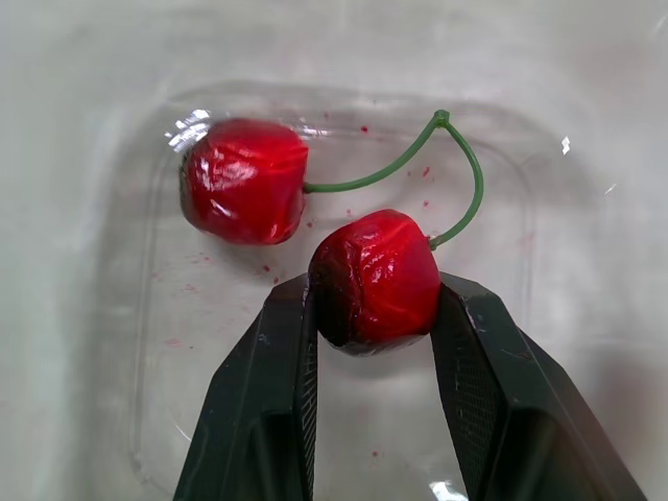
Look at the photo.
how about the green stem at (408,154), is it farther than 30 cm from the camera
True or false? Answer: false
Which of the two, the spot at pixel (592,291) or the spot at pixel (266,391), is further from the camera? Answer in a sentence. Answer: Out of the spot at pixel (592,291) and the spot at pixel (266,391), the one further from the camera is the spot at pixel (592,291).
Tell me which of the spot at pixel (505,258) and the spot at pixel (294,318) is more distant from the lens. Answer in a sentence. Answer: Looking at the spot at pixel (505,258) and the spot at pixel (294,318), the one further back is the spot at pixel (505,258).
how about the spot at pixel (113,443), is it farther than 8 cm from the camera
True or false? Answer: true
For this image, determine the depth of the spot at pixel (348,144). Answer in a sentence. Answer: The distance between the lens and the spot at pixel (348,144) is 10.9 cm.
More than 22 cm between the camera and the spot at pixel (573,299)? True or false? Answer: false
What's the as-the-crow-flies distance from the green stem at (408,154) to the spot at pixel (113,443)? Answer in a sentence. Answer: The green stem at (408,154) and the spot at pixel (113,443) are 10.6 cm apart.
